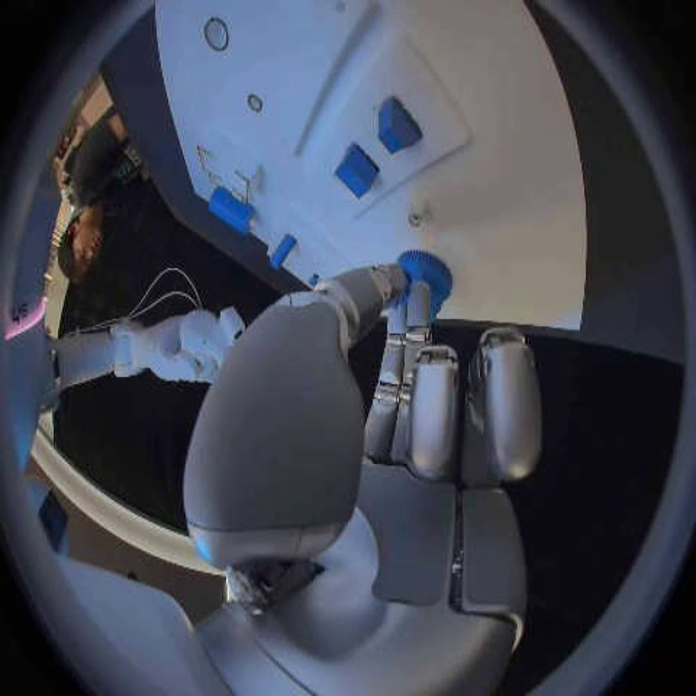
Query: farther from camera: point (374, 221) than the white board at (493, 218)? Return a boolean.
Result: True
Query: Is point (460, 145) nearer the camera than point (348, 164) is? Return a boolean.
Result: True
Query: How far apart are the white board at (493, 218) and point (374, 221) in real space, point to point?
Result: Around 9.5 cm.
